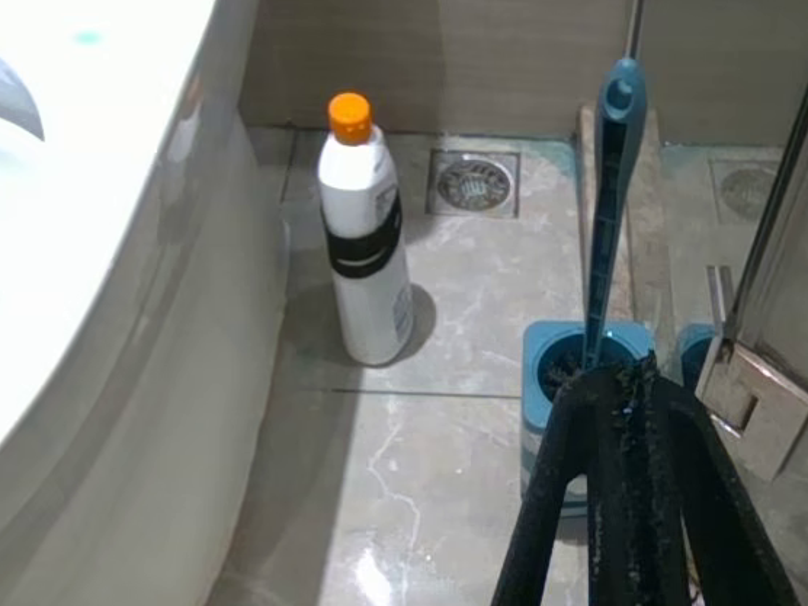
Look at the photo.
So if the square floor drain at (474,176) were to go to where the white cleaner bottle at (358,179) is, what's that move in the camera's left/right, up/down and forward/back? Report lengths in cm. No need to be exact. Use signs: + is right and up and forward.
(-7, -8, -27)
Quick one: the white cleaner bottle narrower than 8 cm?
yes
